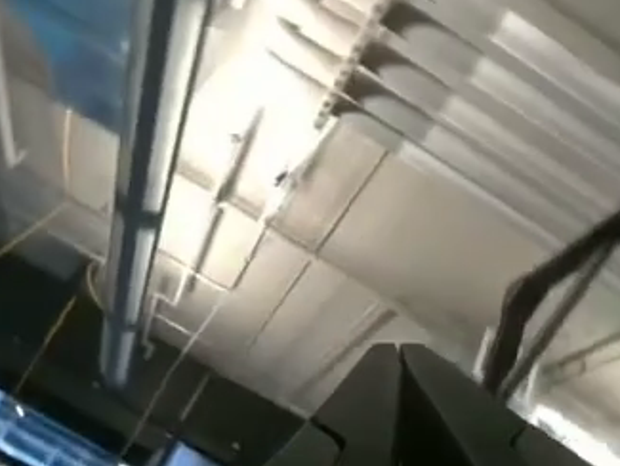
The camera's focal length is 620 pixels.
Prompt: What distance separates the surface at (25, 392) from the camera? Measure in metres. A rough figure will do. Number only.
Response: 4.5

Prompt: What distance separates the surface at (153, 232) from the camera? Measure in metres. A rough figure will do. Number only.
Response: 2.4

Prompt: What distance separates the surface at (529, 251) from the camera? Measure in metres. A rough figure will do. Number only.
Response: 2.8

Prompt: What distance separates the surface at (145, 203) from the camera? Measure in metres. A rough figure will do. Number only.
Response: 2.2

Prompt: What distance separates the surface at (498, 350) from the camera? Measure in metres. A rough figure will do. Number only.
Response: 1.0

Prompt: What distance separates the surface at (271, 67) from the camera? Measure in metres. A rough figure will do. Number only.
Response: 2.0

Prompt: How far away does the surface at (435, 230) sit from the point where this was shot? Measure in metres. A rough figure will do. Number only.
Response: 3.0

Prompt: Give me the direct distance from the surface at (529, 251) to the surface at (498, 350). Measure in metres. A rough figure will do. Number only.
Response: 1.9

